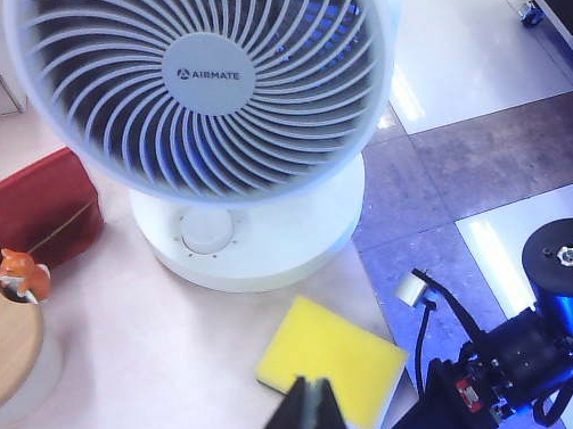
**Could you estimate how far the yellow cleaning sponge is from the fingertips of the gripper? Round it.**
32 cm

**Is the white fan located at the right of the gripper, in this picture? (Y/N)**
N

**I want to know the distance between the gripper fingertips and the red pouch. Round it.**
40 cm

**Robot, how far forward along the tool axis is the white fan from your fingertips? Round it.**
19 cm

